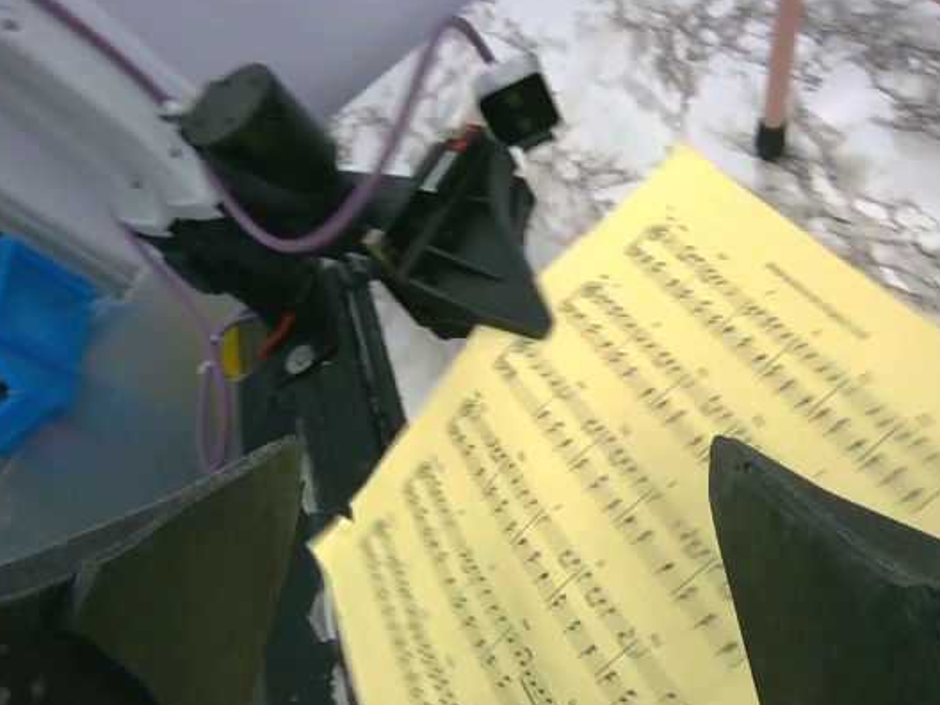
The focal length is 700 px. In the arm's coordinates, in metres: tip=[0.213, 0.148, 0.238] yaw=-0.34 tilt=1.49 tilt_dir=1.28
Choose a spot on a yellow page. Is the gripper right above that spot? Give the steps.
Yellow page: pixel (526, 574)
Going straight down, the gripper lands at: (693, 604)
Offset right in the image ≈ -0.070 m
Offset up in the image ≈ 0.023 m
Image right, in the arm's axes = (cos(yaw), sin(yaw)) = (cos(-0.34), sin(-0.34)) = (0.943, -0.333)
Image up, in the arm's axes = (-sin(yaw), cos(yaw)) = (0.333, 0.943)
Move = offset right × image right + offset up × image up = -0.070 × (0.943, -0.333) + 0.023 × (0.333, 0.943) = (-0.058, 0.045) m
New position = tip + move = (0.213, 0.148) + (-0.058, 0.045) = (0.155, 0.193) m
Length of the move = √((-0.058)² + 0.045²) = 0.073 m
Lined up (within 0.02 m)? 0.073 ≥ 0.02, so no
